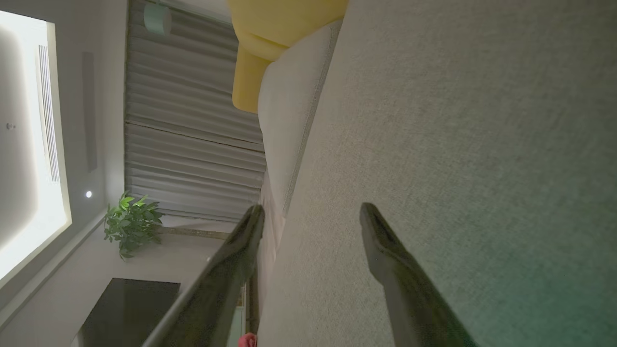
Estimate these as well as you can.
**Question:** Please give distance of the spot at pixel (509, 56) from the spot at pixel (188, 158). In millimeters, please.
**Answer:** It comes to 4064 mm.

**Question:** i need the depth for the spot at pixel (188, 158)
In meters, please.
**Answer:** About 3.640 m from the camera.

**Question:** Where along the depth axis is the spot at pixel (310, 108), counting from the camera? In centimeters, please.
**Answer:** Around 59.6 cm.

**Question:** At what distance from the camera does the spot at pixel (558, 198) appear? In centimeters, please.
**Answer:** Around 8.4 cm.

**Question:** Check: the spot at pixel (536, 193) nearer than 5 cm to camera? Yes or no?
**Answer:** no

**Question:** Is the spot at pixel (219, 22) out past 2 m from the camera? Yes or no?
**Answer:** yes

